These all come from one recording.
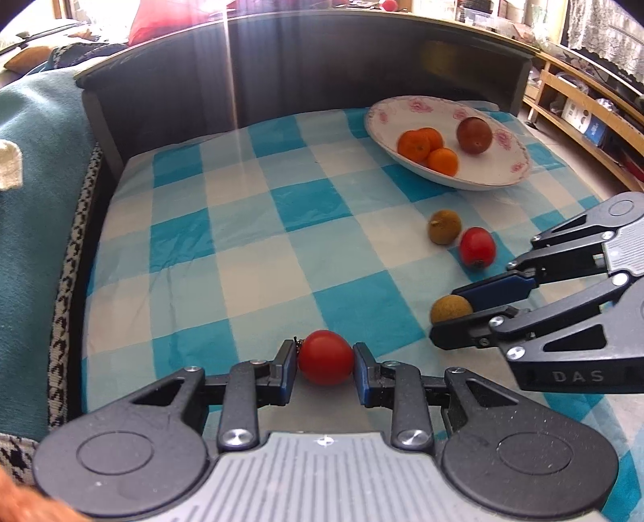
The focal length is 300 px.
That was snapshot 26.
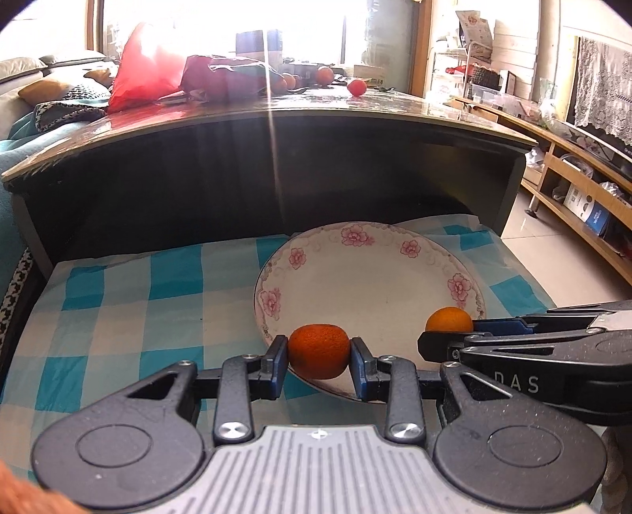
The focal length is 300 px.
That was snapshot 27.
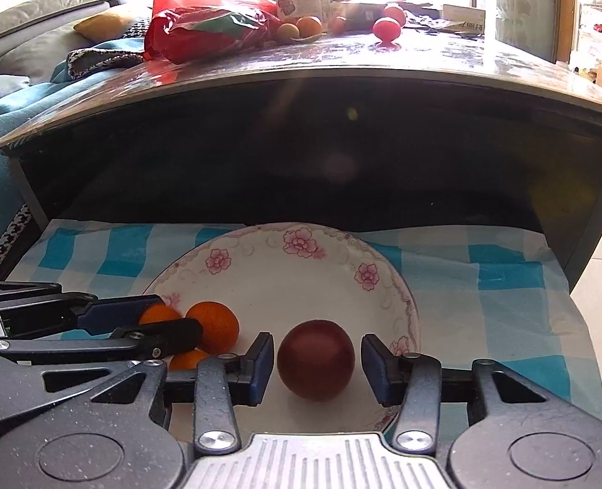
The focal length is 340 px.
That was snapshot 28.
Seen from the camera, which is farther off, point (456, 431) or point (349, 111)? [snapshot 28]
Point (349, 111).

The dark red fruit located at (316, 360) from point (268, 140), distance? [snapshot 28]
155 mm.

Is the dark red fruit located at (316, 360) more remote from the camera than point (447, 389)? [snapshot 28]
Yes.

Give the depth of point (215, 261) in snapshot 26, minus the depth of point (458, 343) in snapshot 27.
64 mm.

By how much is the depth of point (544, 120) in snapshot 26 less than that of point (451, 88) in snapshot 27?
567 mm.

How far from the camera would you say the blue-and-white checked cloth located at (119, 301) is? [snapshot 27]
231 mm.

